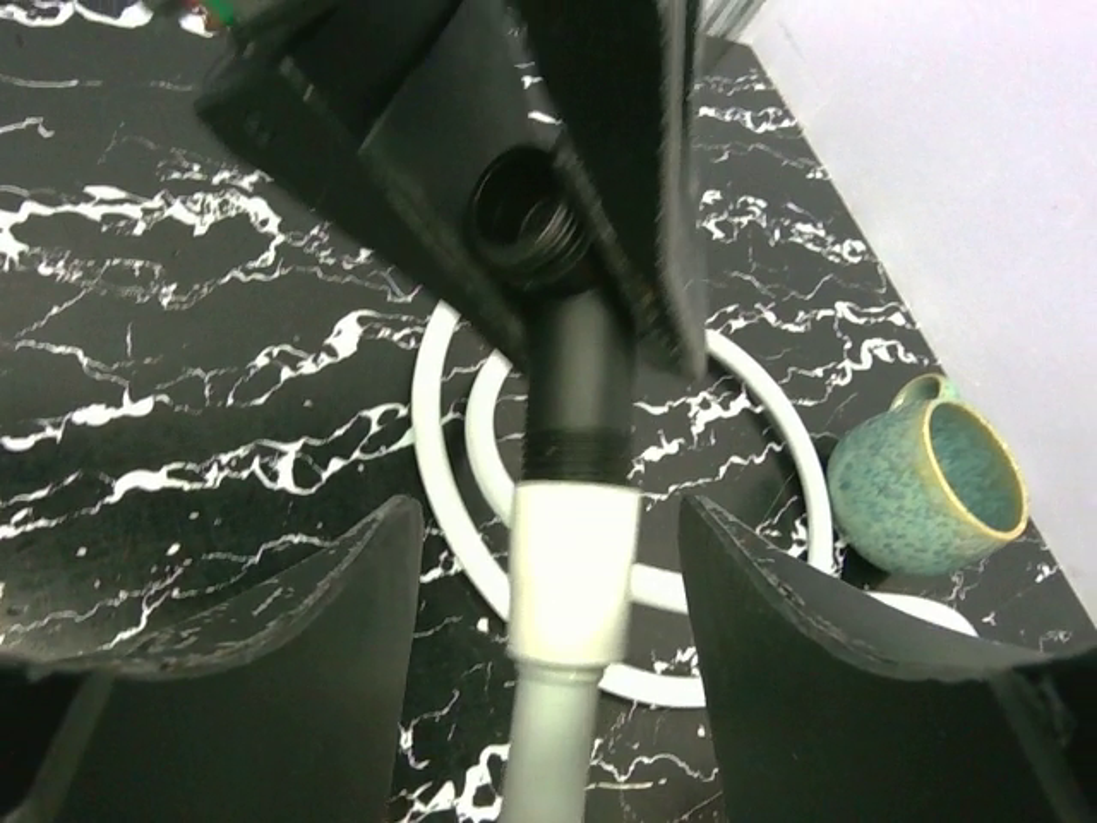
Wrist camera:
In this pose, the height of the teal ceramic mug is 3.4 in.
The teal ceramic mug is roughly 4.8 in across.
